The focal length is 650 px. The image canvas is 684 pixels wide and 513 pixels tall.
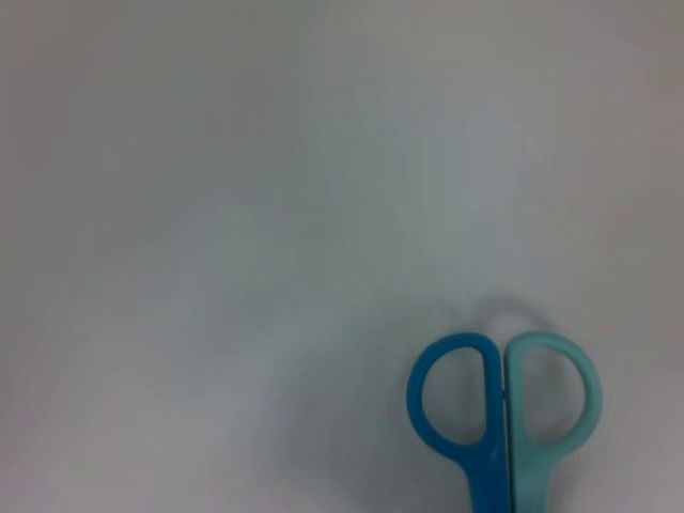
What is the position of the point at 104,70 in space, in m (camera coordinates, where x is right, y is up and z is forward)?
(-0.080, 0.061, 0.212)

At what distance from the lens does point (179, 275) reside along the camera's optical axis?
20.4cm

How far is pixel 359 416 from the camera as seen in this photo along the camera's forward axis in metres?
0.198

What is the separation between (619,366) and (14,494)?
187 millimetres

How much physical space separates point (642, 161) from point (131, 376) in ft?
0.563

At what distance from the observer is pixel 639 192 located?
20.2cm

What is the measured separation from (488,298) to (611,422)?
51mm

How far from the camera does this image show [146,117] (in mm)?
210

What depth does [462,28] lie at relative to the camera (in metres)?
0.209

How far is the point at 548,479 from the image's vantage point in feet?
0.599

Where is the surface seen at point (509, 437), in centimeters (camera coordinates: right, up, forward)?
(4.5, -5.1, 18.4)

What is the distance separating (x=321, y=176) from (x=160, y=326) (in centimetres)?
6.9

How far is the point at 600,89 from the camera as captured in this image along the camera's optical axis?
0.205 m

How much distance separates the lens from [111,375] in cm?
20.2

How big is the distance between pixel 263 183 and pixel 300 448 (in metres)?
0.083

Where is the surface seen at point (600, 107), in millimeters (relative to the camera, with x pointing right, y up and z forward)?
(79, 47, 205)

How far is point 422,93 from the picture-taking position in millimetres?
207

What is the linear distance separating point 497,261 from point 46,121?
0.151 meters
